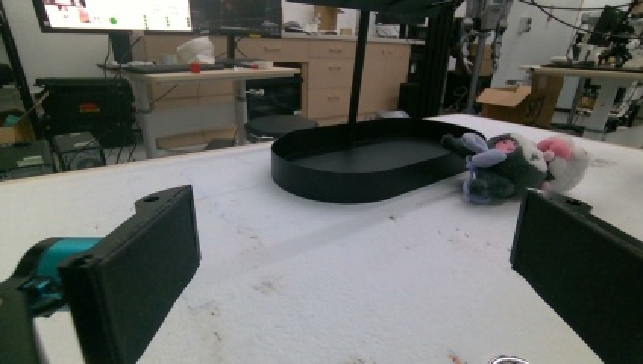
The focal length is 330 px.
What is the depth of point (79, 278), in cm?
5.1
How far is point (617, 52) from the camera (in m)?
1.754
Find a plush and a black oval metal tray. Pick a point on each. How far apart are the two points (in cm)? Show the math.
Plush: pixel (514, 164), depth ~ 29.9 cm
Black oval metal tray: pixel (363, 163), depth ~ 39.8 cm
Difference across the image ~ 12.7 cm
Depth difference = 39.8 - 29.9 = 9.9 cm
Straight-line distance = sqrt(difference across the image**2 + depth difference**2) = sqrt(12.7**2 + 9.9**2) = 16.1 cm
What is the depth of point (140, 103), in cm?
158.8
